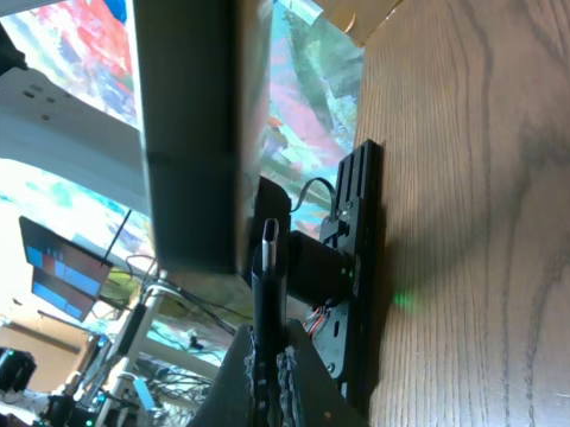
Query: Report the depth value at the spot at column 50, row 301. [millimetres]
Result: The depth is 2064mm.
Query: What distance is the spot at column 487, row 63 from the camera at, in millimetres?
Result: About 400mm from the camera.
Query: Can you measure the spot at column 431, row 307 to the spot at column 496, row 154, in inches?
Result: I get 5.5in.
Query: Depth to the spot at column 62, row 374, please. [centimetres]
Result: The depth is 320.2cm.
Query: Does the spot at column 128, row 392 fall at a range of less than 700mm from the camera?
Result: No.
